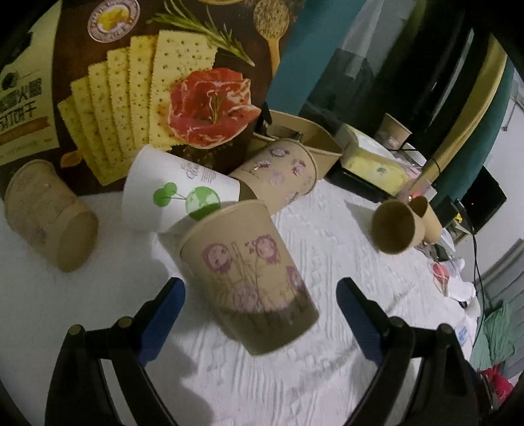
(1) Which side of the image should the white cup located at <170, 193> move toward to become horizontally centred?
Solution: right
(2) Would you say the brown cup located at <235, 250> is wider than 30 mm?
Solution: Yep
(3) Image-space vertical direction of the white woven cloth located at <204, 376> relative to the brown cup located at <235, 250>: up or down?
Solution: down
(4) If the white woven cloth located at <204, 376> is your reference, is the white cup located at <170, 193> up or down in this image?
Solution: up
